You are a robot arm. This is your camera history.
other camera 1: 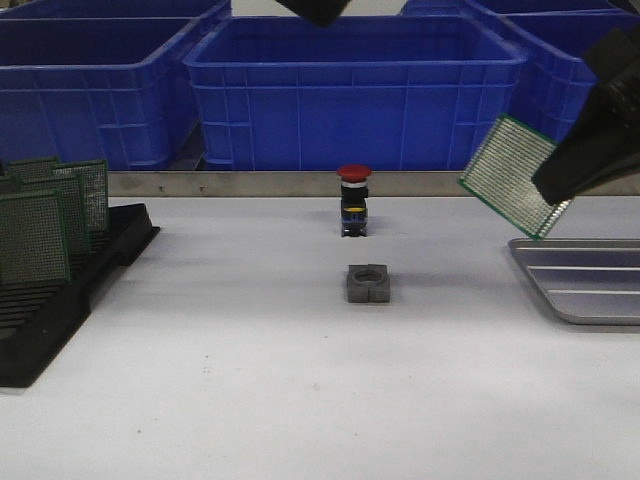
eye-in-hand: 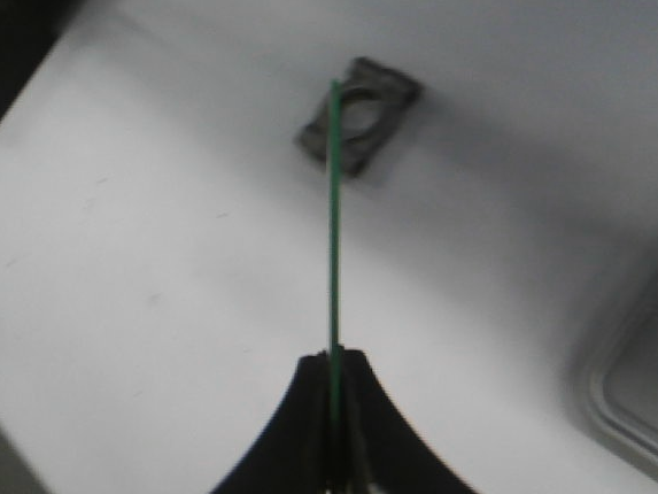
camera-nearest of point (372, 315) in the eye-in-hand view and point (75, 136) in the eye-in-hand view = Point (372, 315) in the eye-in-hand view.
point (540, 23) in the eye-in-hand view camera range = 262 mm.
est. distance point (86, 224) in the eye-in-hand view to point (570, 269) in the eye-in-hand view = 263 mm.
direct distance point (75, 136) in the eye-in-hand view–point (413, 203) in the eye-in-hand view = 227 mm.
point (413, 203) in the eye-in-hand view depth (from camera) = 263 mm.
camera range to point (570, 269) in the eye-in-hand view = 231 mm.
